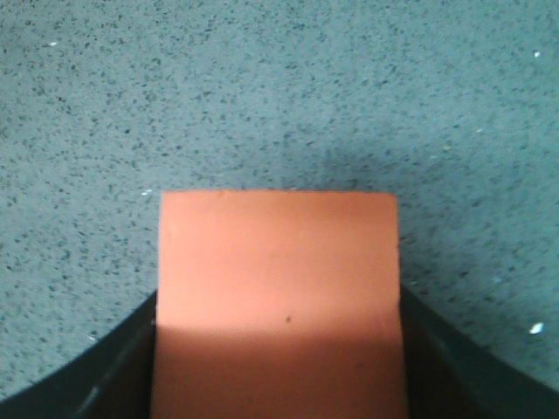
Is it more than 7 inches from the camera to the point at (267, 282)?
Options: Yes | No

No

Which is further off, the point at (468, 391) or the point at (106, 295)?
Options: the point at (106, 295) | the point at (468, 391)

the point at (106, 295)

How far does the camera sit from the point at (79, 133)?
Options: 8 inches | 4 inches | 2 inches | 16 inches

8 inches

distance camera the point at (167, 130)
Options: 5 inches | 8 inches | 3 inches

8 inches

Taking 5 inches as the threshold, is the point at (334, 216) beyond it from the camera?
Options: No | Yes

No

What's the range from the camera to the point at (228, 229)?
Options: 6 inches | 3 inches | 4 inches | 9 inches

4 inches

Determine the distance from the point at (106, 295) to the point at (468, 391).
Options: 6 inches | 4 inches

6 inches

